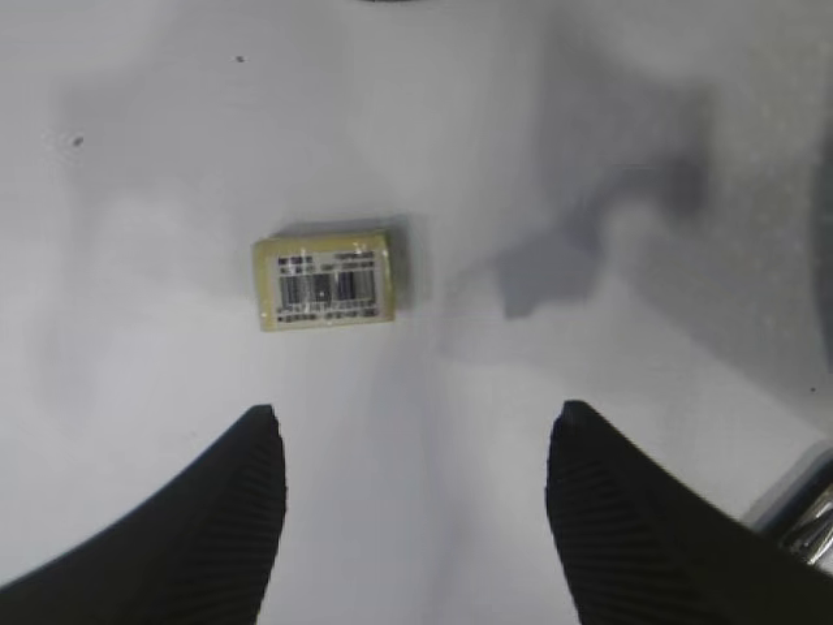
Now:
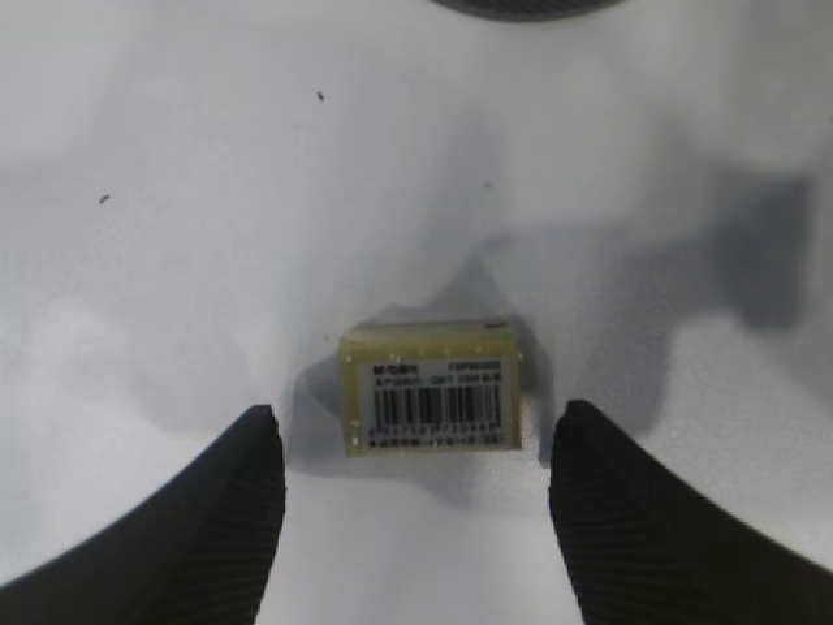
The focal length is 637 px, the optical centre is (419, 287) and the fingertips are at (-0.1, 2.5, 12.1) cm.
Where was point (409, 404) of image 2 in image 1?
[306, 287]
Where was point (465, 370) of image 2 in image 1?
[347, 259]
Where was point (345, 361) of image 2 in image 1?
[257, 259]
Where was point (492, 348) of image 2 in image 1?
[367, 243]
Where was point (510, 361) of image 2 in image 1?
[381, 251]
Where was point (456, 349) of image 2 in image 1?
[340, 246]
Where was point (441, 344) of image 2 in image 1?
[328, 244]
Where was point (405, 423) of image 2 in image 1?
[304, 302]
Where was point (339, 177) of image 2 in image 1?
[251, 121]
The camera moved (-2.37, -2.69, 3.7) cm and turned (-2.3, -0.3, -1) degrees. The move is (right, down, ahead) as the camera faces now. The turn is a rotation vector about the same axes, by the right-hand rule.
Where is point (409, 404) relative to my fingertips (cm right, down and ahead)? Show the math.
Match in image 1: (306, 287)
Lens distortion: small
With the camera's turn undone = (306, 287) rotated by (2.3, 0.3, 1) degrees = (310, 259)
Disparity in y = 259 − 404 = -145 px
Pixels from centre = 259 − 287 = -28 px
Depth = (focal length × move down − pixels from centre × move ahead) ÷ disparity = (637 × (-2.69) − (-28) × 3.7) ÷ (-145) = (-1713.53 − (-103.6)) ÷ (-145) = -1609.93 ÷ (-145) = 11.1 cm
Right of the camera = (x − centre x) × depth ÷ focal length = (409 − 419) × 11.1 ÷ 637 = -0.2 cm
Down from the camera = (y − centre y) × depth ÷ focal length = (404 − 287) × 11.1 ÷ 637 = 2.0 cm
From the fingertips = (right, down, depth) − fingertips = (-0.2, 2.0, 11.1) − (-0.1, 2.5, 12.1) = (-0.1, -0.5, -1.0) cm
Would the fingertips close on that exact spot? yes
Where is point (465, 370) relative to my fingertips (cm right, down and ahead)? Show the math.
Match in image 1: (347, 259)
Lens distortion: small
With the camera's turn undone = (347, 259) rotated by (2.3, 0.3, 1) degrees = (351, 232)
Disparity in y = 232 − 370 = -138 px
Pixels from centre = 232 − 287 = -55 px
Depth = (focal length × move down − pixels from centre × move ahead) ÷ disparity = (637 × (-2.69) − (-55) × 3.7) ÷ (-138) = (-1713.53 − (-203.5)) ÷ (-138) = -1510.03 ÷ (-138) = 10.9 cm
Right of the camera = (x − centre x) × depth ÷ focal length = (465 − 419) × 10.9 ÷ 637 = 0.8 cm
Down from the camera = (y − centre y) × depth ÷ focal length = (370 − 287) × 10.9 ÷ 637 = 1.4 cm
From the fingertips = (right, down, depth) − fingertips = (0.8, 1.4, 10.9) − (-0.1, 2.5, 12.1) = (0.9, -1.1, -1.2) cm
Would the fingertips close on that exact spot? maybe
